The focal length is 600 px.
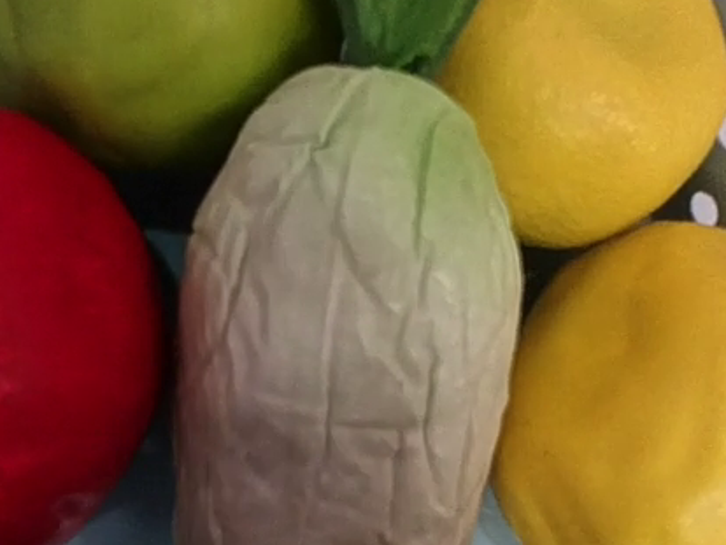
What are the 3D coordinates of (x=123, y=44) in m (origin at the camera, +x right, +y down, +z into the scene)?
(-0.031, -0.030, 0.070)

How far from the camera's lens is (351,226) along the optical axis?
0.066 m

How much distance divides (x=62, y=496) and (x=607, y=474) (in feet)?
0.255

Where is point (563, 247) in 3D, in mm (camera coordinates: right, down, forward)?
(40, -5, 115)

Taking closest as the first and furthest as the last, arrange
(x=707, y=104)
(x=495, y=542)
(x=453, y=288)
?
(x=453, y=288)
(x=707, y=104)
(x=495, y=542)

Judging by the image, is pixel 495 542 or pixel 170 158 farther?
pixel 495 542

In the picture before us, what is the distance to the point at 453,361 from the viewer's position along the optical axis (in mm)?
70

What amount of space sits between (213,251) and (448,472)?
0.041m

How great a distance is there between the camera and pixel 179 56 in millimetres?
73

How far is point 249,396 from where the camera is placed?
0.070 meters

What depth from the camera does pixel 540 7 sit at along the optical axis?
0.082 meters

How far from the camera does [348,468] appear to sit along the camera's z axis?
0.070 metres

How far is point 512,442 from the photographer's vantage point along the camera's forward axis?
98 millimetres

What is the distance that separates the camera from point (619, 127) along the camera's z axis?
85 mm

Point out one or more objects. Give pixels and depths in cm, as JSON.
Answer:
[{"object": "yellow lemons", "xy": [669, 412], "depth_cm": 8.1}, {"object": "white radish", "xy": [353, 396], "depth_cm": 6.8}, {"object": "green fruit", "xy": [135, 27], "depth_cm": 7.0}]

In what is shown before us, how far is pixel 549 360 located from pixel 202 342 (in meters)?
0.060

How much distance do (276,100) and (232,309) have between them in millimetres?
27

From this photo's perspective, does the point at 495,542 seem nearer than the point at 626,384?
No
